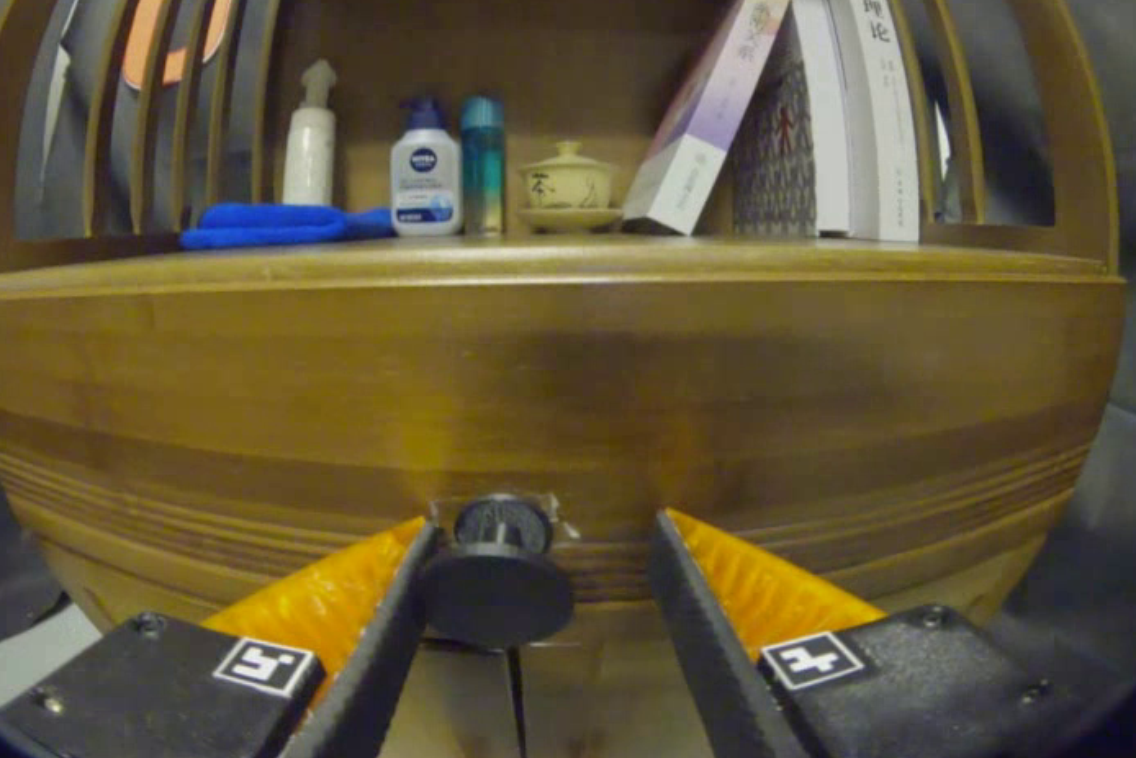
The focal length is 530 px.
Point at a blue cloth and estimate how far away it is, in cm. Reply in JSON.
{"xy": [243, 225], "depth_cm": 32.7}
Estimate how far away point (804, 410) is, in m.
0.14
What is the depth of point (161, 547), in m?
0.14
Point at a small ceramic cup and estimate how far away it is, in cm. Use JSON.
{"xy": [563, 179], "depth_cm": 38.9}
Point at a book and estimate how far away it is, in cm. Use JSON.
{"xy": [701, 121], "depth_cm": 28.3}
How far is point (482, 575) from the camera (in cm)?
9.8
